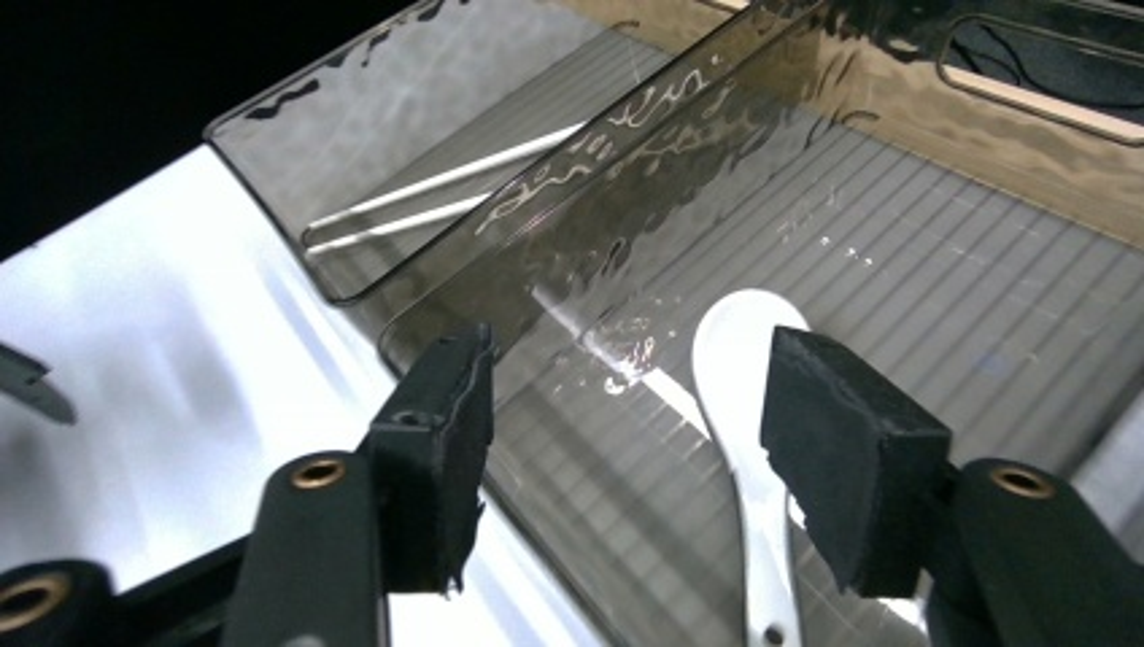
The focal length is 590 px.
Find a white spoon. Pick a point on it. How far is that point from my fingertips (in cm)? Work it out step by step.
Where the fingertips would meet: at (617, 357), depth: about 11.2 cm
White spoon: at (740, 319), depth: about 21.8 cm
Ahead = object depth - fingertip depth = 21.8 - 11.2 = 10.6 cm
Right of the fingertips: about 5.4 cm
Down from the fingertips: about -0.8 cm
Straight-line distance = sqrt(ahead^2 + right^2 + down^2) = sqrt(10.6^2 + 5.4^2 + (-0.8)^2) = 11.9 cm
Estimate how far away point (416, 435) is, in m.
0.068
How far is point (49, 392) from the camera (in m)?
0.210
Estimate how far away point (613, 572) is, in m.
0.199
